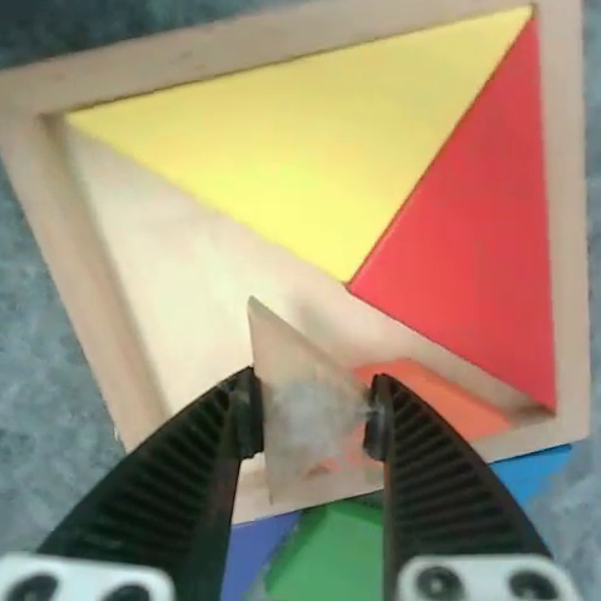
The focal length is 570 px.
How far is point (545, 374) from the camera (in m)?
0.15
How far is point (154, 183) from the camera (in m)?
0.13
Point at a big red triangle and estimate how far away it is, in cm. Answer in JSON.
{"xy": [457, 268], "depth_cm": 13.7}
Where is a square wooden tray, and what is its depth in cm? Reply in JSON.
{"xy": [112, 231], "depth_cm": 12.8}
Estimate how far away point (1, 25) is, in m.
0.11
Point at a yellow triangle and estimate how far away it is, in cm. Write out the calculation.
Position in the image: (309, 149)
Opposite edges: (298, 60), (349, 278)
Apparent size = √((349 − 298)² + (278 − 60)²) = 224 px
True size ≈ 4.9 cm
Distance = focal length × true size / apparent size = 570 × 4.9 / 224 = 12.5 cm
